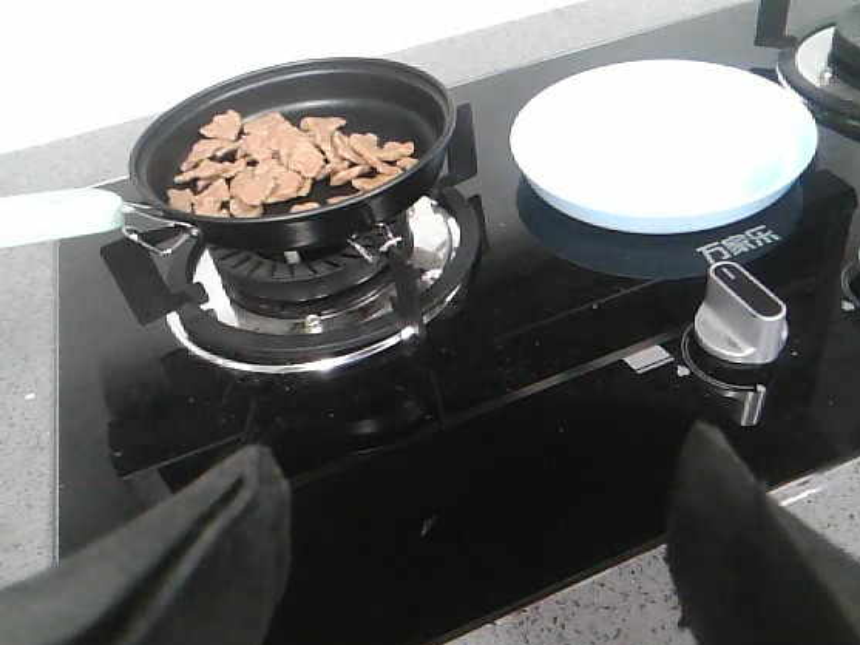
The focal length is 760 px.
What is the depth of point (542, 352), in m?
0.377
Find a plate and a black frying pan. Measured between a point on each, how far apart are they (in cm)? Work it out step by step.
Plate: at (650, 145), depth ≈ 48.9 cm
Black frying pan: at (389, 99), depth ≈ 43.7 cm
Gap in the image plane ≈ 16.1 cm
Depth gap = 48.9 - 43.7 = 5.2 cm
Straight-line distance = √(gap in the image plane² + depth gap²) = √(16.1² + 5.2²) = 16.9 cm
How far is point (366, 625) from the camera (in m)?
0.285
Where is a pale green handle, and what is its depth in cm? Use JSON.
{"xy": [56, 215], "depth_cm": 30.4}
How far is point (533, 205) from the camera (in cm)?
46.7
